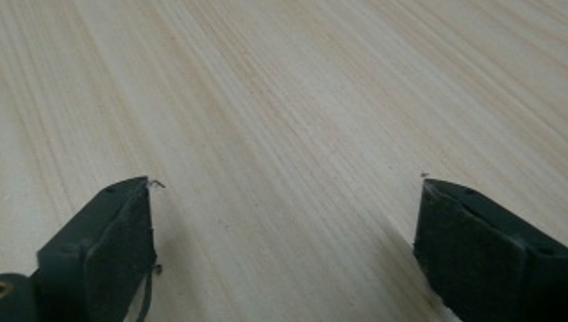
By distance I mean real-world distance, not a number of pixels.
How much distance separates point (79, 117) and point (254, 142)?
0.06 meters

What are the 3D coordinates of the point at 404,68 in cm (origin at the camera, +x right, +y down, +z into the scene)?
(4.3, -3.3, 14.4)

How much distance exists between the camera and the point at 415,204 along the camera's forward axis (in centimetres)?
11.5

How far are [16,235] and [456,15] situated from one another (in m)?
0.17

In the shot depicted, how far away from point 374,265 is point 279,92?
0.07m

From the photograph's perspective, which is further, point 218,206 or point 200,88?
point 200,88

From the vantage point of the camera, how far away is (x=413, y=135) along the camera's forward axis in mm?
128

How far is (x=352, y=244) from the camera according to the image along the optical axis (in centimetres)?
10.7

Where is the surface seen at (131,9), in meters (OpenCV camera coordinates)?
(-0.061, -0.060, 0.153)

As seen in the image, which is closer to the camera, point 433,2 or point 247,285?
point 247,285

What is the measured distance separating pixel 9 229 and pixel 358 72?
0.12 m

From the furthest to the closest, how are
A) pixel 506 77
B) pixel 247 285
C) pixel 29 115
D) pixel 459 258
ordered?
pixel 506 77 → pixel 29 115 → pixel 247 285 → pixel 459 258

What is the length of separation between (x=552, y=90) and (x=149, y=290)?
0.485 ft

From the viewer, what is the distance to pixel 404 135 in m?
0.13

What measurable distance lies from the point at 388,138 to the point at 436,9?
0.233 feet

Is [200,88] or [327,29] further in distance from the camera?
[327,29]

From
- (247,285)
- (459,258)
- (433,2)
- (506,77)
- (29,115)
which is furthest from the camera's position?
(433,2)

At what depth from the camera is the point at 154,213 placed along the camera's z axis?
106 mm

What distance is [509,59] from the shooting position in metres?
0.15

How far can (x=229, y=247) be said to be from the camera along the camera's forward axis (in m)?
0.10

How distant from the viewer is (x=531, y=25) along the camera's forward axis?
16.2 cm

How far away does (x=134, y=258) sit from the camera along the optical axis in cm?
7.5

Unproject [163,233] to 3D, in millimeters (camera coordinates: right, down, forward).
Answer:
(-33, 20, 104)
